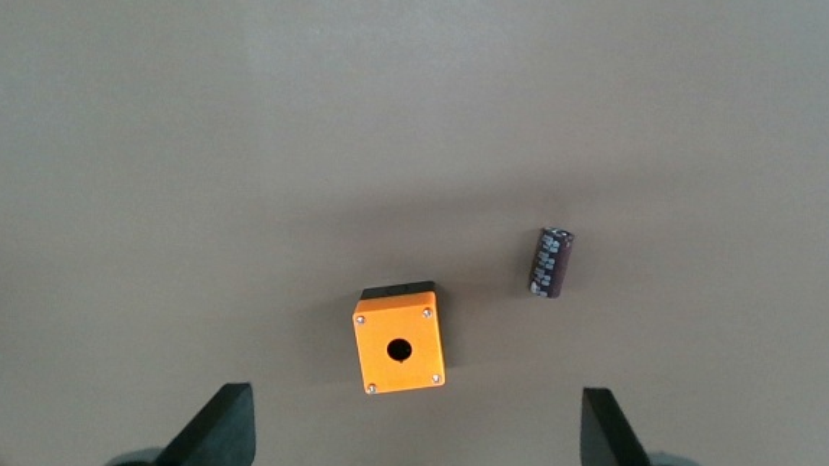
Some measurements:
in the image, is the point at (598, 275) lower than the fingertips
no
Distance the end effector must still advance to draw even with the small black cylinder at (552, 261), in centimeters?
35.2
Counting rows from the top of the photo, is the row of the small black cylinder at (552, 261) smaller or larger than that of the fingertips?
smaller
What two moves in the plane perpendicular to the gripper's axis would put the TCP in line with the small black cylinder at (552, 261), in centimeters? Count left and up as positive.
[-10.0, -4.0]
